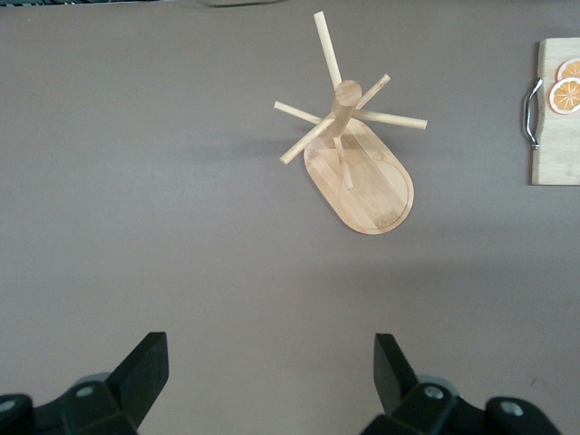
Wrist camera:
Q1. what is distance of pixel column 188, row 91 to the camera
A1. It's roughly 61.3 centimeters from the lens.

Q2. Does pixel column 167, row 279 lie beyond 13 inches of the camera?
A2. yes

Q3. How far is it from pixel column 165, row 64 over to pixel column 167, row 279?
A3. Approximately 38.1 centimeters.

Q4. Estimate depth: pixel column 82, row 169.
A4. Pixel column 82, row 169 sits about 62.8 centimeters away.

